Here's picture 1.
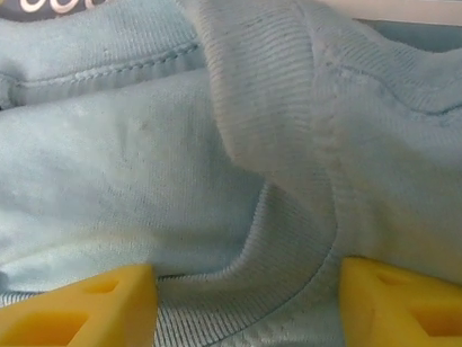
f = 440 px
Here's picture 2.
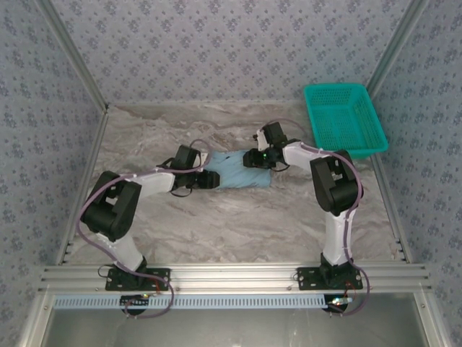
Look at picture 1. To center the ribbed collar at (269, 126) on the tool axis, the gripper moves 0 centimetres right and 4 centimetres up.
